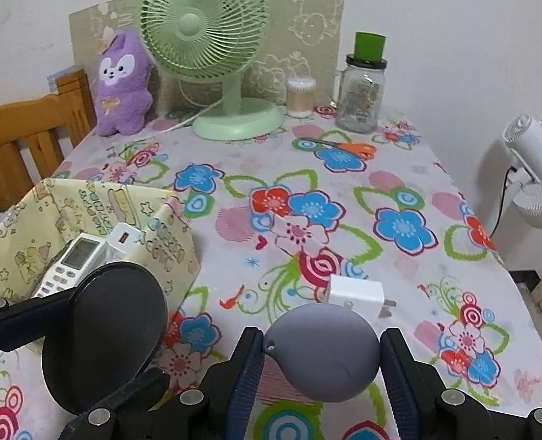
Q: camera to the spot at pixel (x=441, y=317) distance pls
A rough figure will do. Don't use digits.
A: Twenty-six centimetres.
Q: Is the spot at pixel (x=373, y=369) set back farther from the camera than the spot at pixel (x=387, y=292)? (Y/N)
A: N.
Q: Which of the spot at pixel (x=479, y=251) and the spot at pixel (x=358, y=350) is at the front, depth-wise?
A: The spot at pixel (x=358, y=350).
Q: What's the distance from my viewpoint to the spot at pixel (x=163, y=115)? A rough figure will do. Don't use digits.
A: Sixty-four centimetres.
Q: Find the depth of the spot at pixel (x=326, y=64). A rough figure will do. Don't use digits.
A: Sixty centimetres.
